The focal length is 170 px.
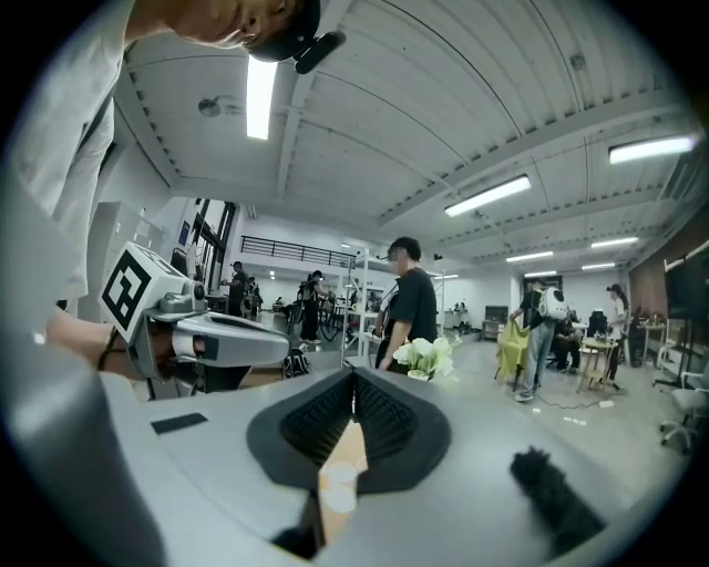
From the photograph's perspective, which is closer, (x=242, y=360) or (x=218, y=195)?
(x=242, y=360)

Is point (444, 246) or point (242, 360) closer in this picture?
point (242, 360)

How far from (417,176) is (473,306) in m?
4.70

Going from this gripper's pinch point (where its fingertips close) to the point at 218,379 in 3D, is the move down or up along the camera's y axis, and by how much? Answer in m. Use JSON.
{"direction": "down", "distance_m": 0.036}

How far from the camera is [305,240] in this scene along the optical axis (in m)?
5.17

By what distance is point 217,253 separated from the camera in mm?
4698

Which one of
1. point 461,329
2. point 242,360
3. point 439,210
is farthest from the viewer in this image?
point 461,329

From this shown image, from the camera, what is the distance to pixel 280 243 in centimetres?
515.1

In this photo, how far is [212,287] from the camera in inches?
173.90

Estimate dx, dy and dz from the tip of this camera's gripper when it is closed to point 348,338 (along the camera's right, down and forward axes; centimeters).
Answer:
(-18.0, 92.8, 283.5)

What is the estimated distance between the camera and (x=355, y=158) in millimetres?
1760

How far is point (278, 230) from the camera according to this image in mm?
5223

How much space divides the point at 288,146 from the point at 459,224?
3264 millimetres

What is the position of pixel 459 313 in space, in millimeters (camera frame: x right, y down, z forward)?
(3311, 971, 4963)

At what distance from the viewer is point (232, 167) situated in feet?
5.62

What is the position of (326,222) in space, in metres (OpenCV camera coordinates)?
(-0.616, -1.190, 3.018)

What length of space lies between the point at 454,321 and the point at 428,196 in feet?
14.26

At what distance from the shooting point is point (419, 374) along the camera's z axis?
417 millimetres

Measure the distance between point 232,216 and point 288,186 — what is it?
485.8cm

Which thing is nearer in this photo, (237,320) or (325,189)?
(237,320)

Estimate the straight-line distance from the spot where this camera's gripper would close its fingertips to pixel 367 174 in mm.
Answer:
2477

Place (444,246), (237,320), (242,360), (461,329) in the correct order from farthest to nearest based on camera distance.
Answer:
1. (461,329)
2. (444,246)
3. (237,320)
4. (242,360)

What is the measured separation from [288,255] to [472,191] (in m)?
5.07

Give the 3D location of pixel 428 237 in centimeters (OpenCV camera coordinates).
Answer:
(170.1, -115.3, 382.1)

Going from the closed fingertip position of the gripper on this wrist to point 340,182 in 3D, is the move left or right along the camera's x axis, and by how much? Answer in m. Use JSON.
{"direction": "left", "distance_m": 0.257}

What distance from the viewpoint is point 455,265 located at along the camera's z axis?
486.7 cm

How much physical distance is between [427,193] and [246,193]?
108.56 inches
